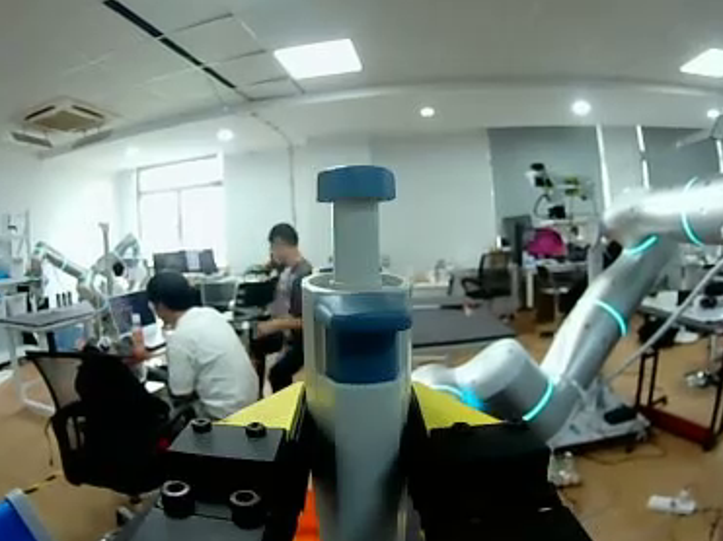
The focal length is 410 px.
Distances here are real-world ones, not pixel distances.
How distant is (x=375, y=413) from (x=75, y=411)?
1.59 meters

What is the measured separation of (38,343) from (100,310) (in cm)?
250.8

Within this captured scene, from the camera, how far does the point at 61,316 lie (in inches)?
103.61

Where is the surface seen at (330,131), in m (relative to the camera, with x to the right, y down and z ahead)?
(-0.381, -1.702, 4.864)

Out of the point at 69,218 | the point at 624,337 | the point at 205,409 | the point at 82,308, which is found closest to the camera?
the point at 205,409

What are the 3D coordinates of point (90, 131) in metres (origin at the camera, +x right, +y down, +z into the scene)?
(-3.083, -1.512, 3.767)

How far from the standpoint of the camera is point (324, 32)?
2486mm

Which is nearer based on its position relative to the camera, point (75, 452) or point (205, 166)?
point (75, 452)

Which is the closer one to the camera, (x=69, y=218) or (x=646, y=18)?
(x=646, y=18)

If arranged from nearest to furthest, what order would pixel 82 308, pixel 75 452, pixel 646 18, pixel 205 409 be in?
pixel 75 452 < pixel 205 409 < pixel 646 18 < pixel 82 308

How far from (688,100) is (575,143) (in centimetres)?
185.4

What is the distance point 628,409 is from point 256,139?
4702mm

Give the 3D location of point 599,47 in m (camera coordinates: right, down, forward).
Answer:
(1.973, -1.775, 2.618)

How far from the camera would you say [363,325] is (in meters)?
0.08

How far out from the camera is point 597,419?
79.32 inches

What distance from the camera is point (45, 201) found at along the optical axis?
13.477 feet

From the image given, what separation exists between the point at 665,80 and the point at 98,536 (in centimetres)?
566.8

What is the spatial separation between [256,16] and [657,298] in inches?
121.98

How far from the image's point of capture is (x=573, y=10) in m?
2.11

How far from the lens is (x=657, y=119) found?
14.272 feet

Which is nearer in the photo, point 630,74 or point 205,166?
point 630,74

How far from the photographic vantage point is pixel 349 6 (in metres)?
2.17

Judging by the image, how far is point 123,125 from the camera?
3.83 metres
